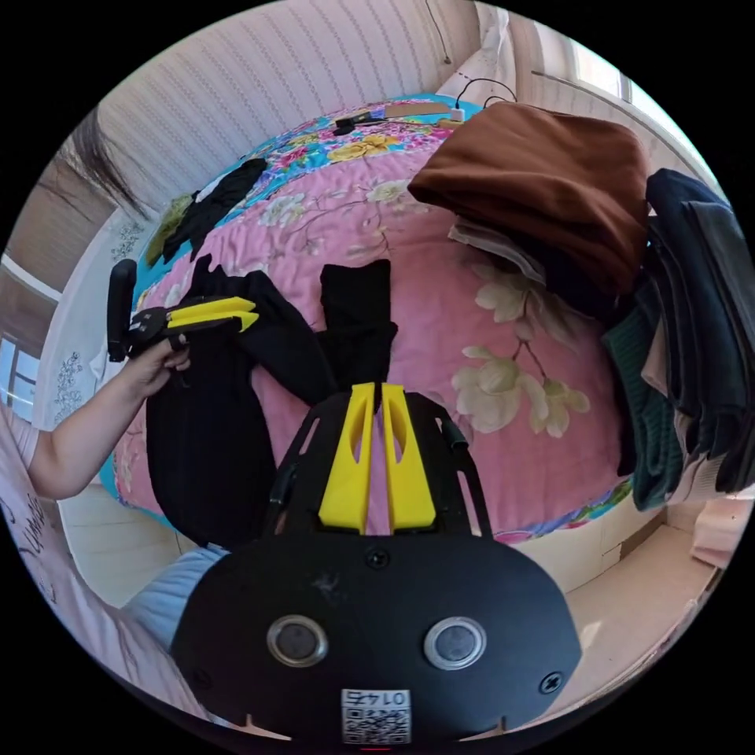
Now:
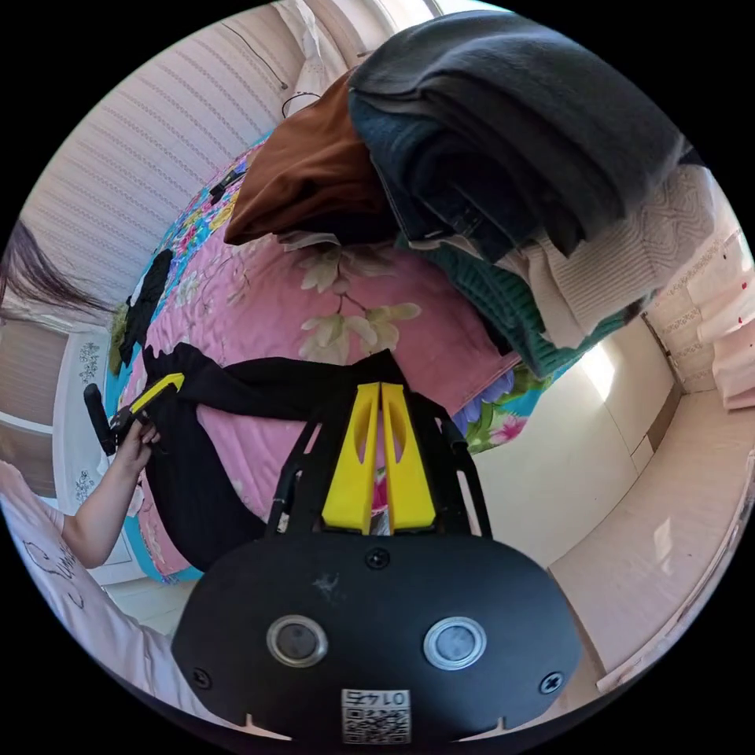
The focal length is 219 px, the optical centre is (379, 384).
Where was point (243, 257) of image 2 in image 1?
[382, 210]
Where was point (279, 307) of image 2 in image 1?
[435, 306]
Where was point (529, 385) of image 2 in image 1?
[613, 501]
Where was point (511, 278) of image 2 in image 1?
[680, 450]
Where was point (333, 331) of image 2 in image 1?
[504, 380]
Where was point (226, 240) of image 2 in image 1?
[416, 186]
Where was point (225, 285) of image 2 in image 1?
[347, 231]
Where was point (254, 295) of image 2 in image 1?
[397, 268]
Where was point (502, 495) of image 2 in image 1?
hidden
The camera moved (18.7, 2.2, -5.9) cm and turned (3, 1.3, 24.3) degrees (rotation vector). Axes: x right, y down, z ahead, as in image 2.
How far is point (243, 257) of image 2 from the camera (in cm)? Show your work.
Same point in image 1: (382, 210)
Lens distortion: too large to triangulate
Estimated depth ≈ 40.0 cm
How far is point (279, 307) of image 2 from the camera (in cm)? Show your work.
Same point in image 1: (435, 306)
Lens distortion: too large to triangulate
Estimated depth ≈ 33.0 cm
